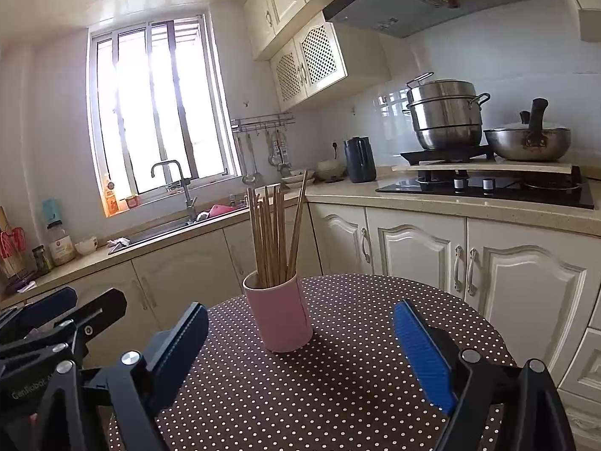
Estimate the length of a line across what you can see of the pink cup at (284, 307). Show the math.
Actual span ≈ 7.8 cm
Edge pixels: (253, 317), (305, 302)
Span in the image = sqrt((305 - 253)^2 + (317 - 302)^2) = 54 px
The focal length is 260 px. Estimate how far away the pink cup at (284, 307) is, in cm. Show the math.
Distance = focal length * actual span / span in the image = 260 * 7.8 / 54 = 37.6 cm
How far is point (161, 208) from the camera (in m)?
1.450
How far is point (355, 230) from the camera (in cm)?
103.7
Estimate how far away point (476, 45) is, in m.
0.724
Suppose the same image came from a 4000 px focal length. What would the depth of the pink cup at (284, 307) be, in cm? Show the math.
Distance = focal length * actual span / span in the image = 4000 * 7.8 / 54 = 577.8 cm
